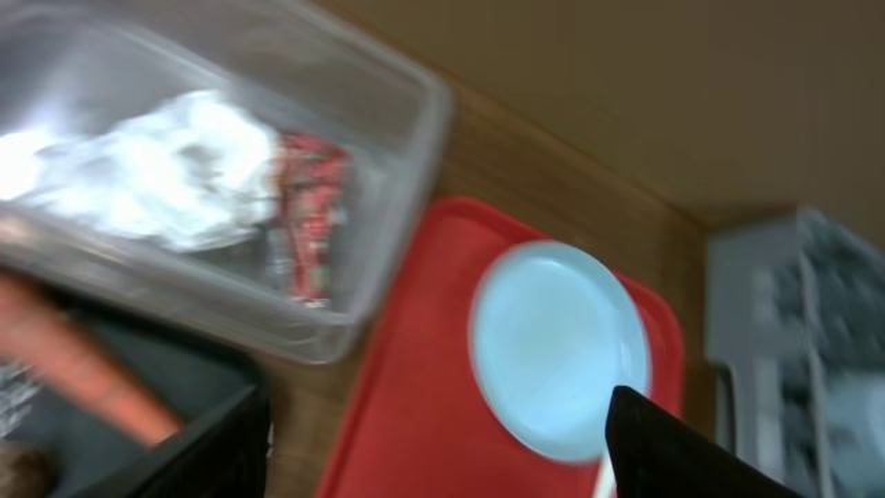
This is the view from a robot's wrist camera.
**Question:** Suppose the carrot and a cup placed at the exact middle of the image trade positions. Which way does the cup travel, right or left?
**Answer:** left

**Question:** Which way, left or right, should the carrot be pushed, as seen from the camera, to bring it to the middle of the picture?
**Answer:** right

